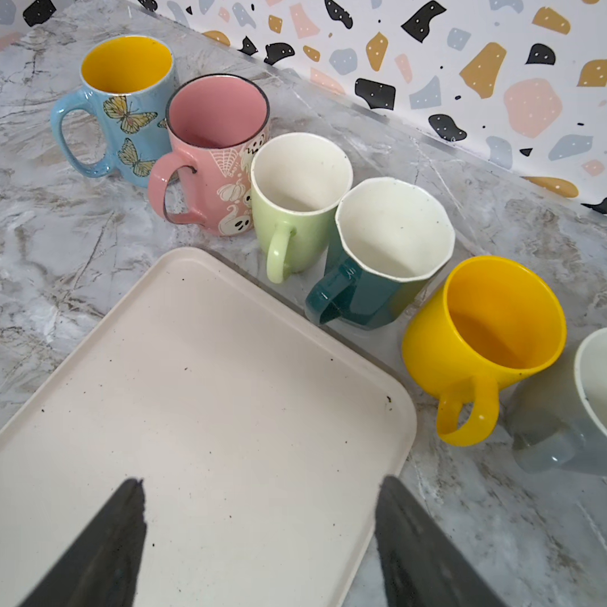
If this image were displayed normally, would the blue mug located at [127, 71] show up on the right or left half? left
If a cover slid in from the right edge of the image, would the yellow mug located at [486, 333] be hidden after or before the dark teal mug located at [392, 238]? before
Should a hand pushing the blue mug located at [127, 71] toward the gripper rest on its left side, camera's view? yes
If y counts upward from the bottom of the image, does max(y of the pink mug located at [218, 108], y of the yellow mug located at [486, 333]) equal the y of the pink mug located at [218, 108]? yes
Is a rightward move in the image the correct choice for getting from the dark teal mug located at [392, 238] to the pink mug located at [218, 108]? no
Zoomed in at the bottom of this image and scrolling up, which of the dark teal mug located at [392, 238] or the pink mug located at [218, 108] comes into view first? the dark teal mug
